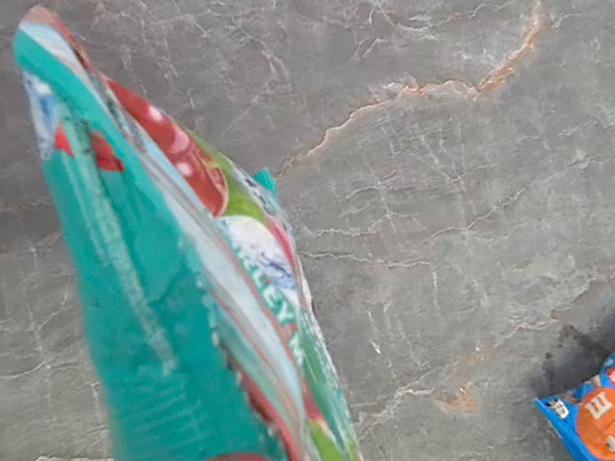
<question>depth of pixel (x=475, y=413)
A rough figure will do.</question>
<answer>about 28 centimeters</answer>
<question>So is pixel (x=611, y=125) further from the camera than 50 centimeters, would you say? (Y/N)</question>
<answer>N</answer>
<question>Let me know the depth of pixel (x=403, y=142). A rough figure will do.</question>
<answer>about 30 centimeters</answer>
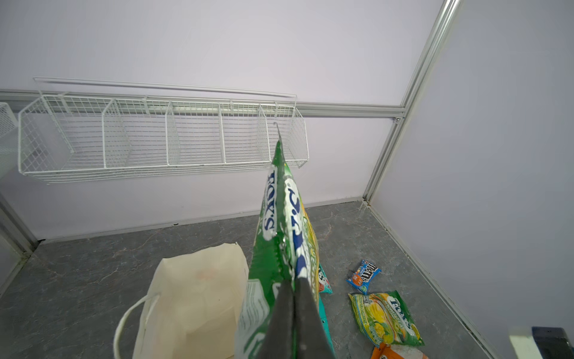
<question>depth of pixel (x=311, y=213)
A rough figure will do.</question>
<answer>about 82 centimeters</answer>
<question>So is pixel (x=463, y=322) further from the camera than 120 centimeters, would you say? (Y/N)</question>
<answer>N</answer>
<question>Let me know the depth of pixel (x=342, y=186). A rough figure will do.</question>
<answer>about 91 centimeters</answer>
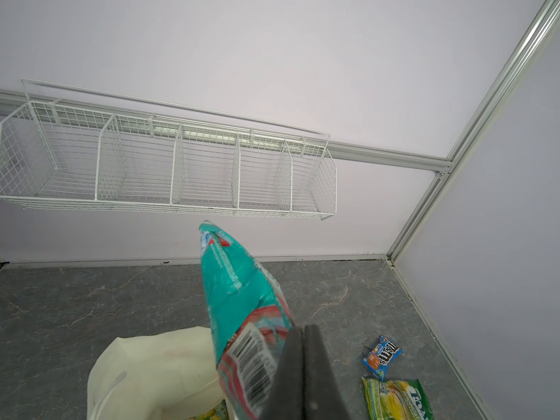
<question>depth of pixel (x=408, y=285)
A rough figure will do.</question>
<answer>about 86 centimeters</answer>
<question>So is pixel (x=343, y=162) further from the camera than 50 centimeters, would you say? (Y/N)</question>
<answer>Y</answer>
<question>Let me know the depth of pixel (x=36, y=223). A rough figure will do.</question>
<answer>about 60 centimeters</answer>
